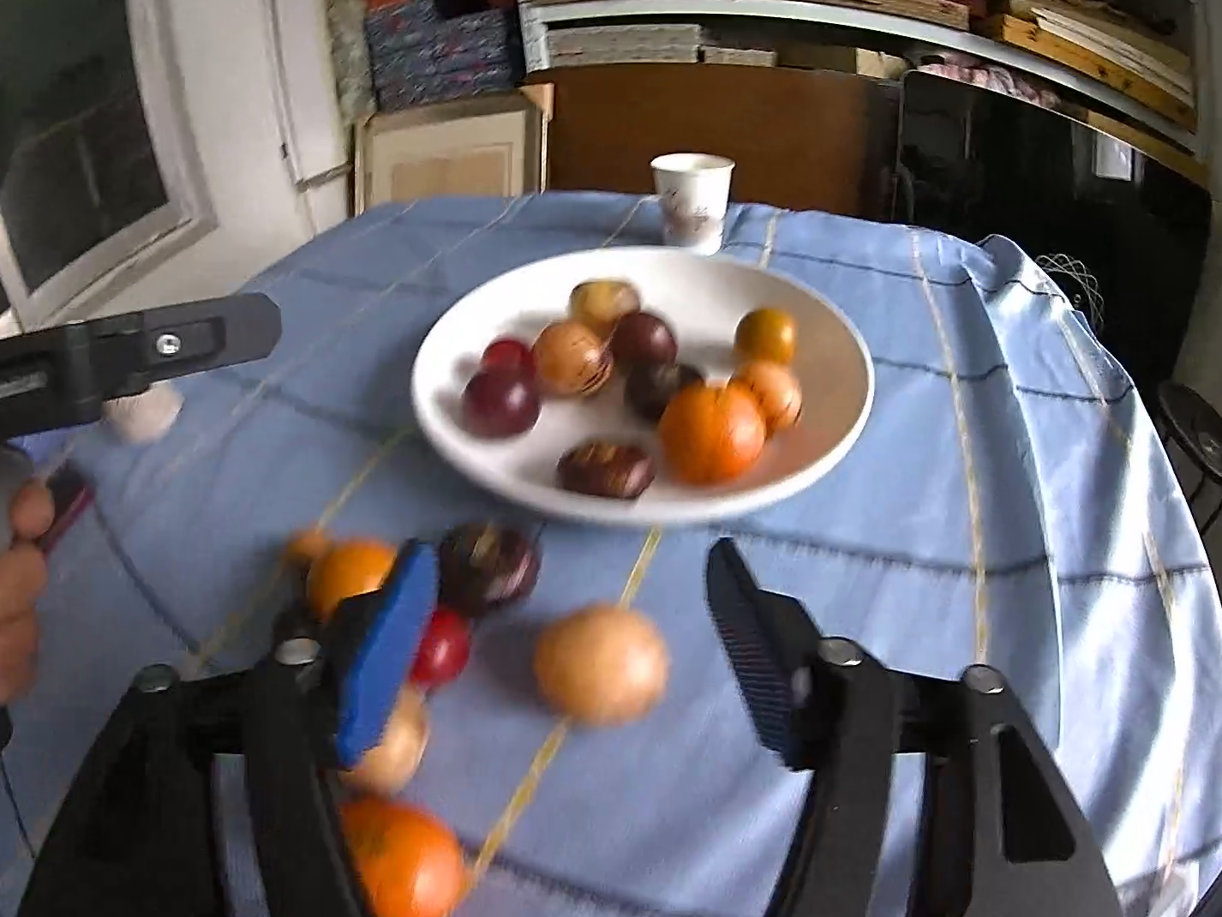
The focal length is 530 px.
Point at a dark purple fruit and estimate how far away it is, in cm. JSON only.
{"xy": [500, 404], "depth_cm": 25.7}
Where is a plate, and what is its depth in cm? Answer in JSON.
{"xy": [704, 295], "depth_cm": 36.9}
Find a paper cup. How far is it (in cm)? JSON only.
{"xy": [690, 183], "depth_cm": 41.9}
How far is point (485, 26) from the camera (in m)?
1.205
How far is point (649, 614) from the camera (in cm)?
20.1
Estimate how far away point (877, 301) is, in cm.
38.1
